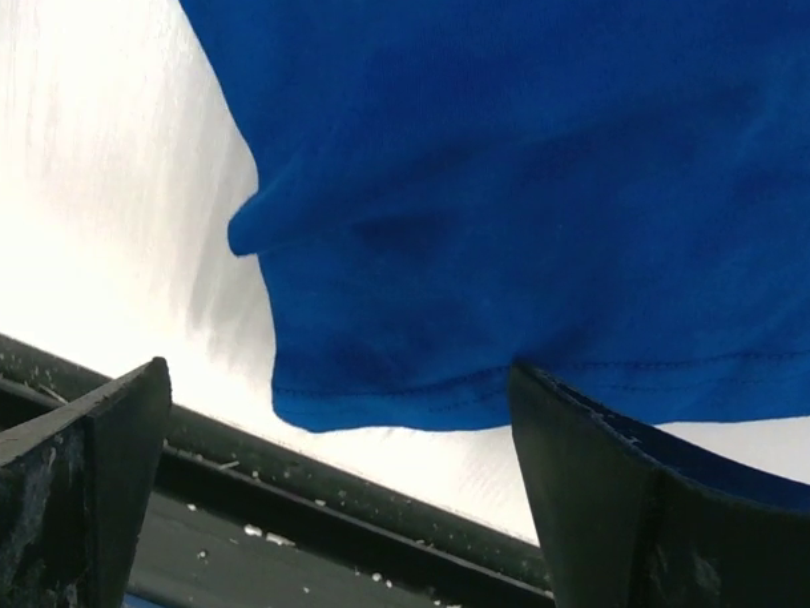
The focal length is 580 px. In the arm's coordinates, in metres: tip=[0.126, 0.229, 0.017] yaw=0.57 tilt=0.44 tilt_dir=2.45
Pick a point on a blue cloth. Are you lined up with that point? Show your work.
Blue cloth: pixel (585, 158)
Spot straight below the gripper: (342, 356)
Error right in the picture ≈ 0.053 m
Error up in the picture ≈ 0.056 m
Picture right, in the arm's axes = (cos(yaw), sin(yaw)) = (cos(0.57), sin(0.57)) = (0.842, 0.540)
Picture up, in the arm's axes = (-sin(yaw), cos(yaw)) = (-0.540, 0.842)
Move = error right × picture right + error up × picture up = 0.053 × (0.842, 0.540) + 0.056 × (-0.540, 0.842) = (0.014, 0.076) m
New position = tip + move = (0.126, 0.229) + (0.014, 0.076) = (0.140, 0.305) m
Length of the move = √(0.014² + 0.076²) = 0.077 m
Lined up (within 0.02 m)? 0.077 ≥ 0.02, so no
